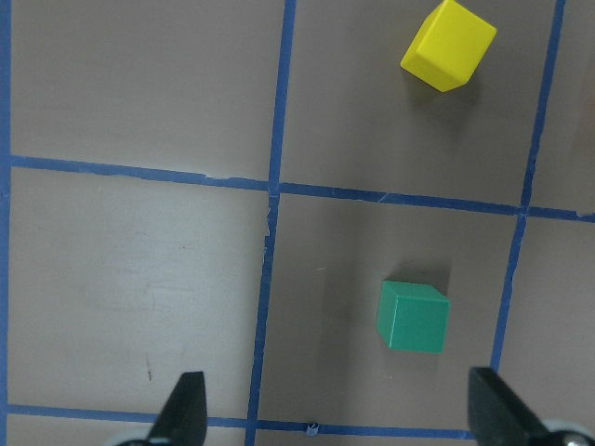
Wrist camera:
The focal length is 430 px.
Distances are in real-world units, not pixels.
The spot at (59, 432) lies at a distance from the spot at (111, 151) of about 28 centimeters.
As the crow flies, the spot at (275, 14) to the spot at (108, 349) is 35 centimeters.
Relative to the camera, the spot at (275, 14) sits at a depth of 37 centimeters.
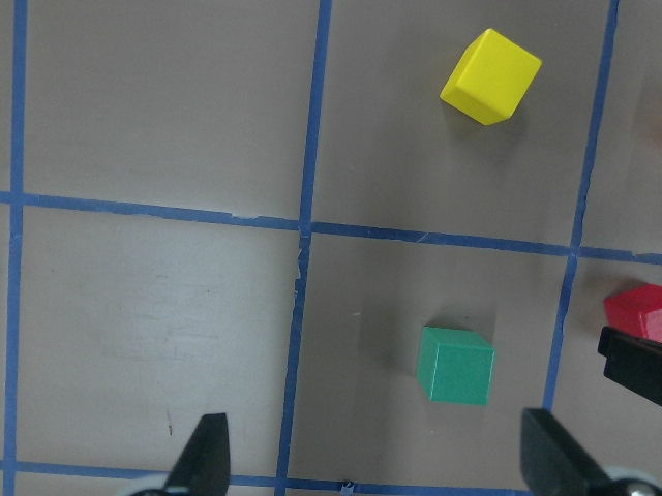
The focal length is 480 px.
The spot at (444, 131) lies at a distance from the spot at (365, 58) of about 9 centimeters.
As the crow flies, the spot at (194, 222) to the spot at (200, 141) is 7 centimeters.
Relative to the camera, the spot at (279, 292) sits at a depth of 42 centimeters.
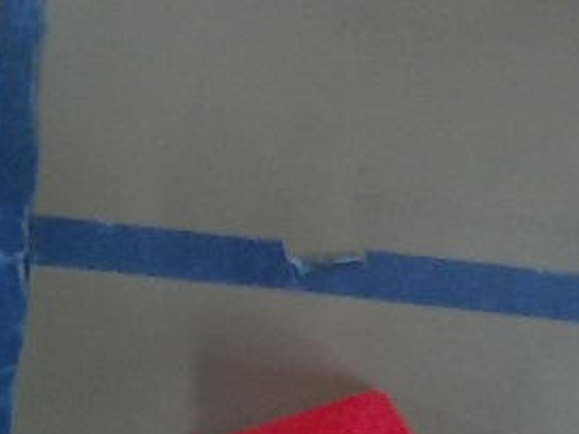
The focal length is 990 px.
The spot at (218, 377) lies at a distance from the spot at (146, 80) of about 6 centimeters.
As the crow flies, the spot at (118, 217) to the spot at (150, 403) is 4 centimeters.
Relative to the camera, the spot at (161, 73) sits at a depth of 20 centimeters.
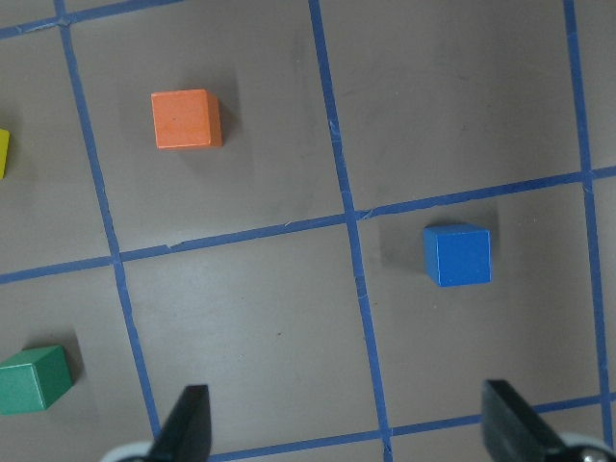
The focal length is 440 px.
The spot at (121, 101) lies at a distance from the spot at (190, 378) of about 29 centimeters.
As the crow flies, the spot at (493, 234) to the spot at (326, 148) is 19 centimeters.
Relative to the camera, the spot at (183, 433) sits at a depth of 12 centimeters.
